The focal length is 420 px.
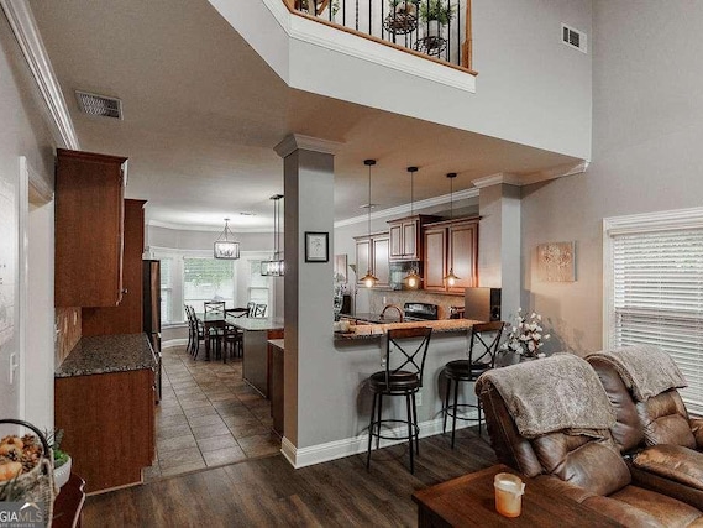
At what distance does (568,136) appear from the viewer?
4.02 meters

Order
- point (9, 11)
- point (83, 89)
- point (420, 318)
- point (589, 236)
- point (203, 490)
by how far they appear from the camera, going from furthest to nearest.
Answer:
point (420, 318) → point (589, 236) → point (203, 490) → point (83, 89) → point (9, 11)

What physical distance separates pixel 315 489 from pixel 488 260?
312cm

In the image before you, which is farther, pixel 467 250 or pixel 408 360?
pixel 467 250

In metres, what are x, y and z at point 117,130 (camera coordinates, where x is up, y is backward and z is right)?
(1.07, -3.43, -1.87)

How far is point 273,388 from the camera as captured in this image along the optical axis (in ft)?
13.9

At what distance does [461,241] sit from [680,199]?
2.37 metres

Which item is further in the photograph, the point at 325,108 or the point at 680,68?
the point at 680,68

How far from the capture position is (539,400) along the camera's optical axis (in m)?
2.24

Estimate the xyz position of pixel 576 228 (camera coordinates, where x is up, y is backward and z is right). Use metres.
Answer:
(0.37, -4.33, 2.34)

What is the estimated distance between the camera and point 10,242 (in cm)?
171

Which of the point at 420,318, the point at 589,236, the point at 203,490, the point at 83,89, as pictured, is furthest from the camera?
the point at 420,318

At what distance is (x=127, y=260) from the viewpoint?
4832mm

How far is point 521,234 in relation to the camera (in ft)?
16.1

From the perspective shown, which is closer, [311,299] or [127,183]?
[311,299]

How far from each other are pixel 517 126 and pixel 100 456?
4.20m

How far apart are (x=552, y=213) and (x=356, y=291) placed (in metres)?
4.94

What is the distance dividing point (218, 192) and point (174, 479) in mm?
3737

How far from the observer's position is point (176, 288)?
9592mm

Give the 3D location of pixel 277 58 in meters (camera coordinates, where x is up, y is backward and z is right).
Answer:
(1.20, -2.48, -0.43)

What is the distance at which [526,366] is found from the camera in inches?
95.4

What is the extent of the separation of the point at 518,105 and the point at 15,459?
3.96 meters

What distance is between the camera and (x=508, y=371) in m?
2.35
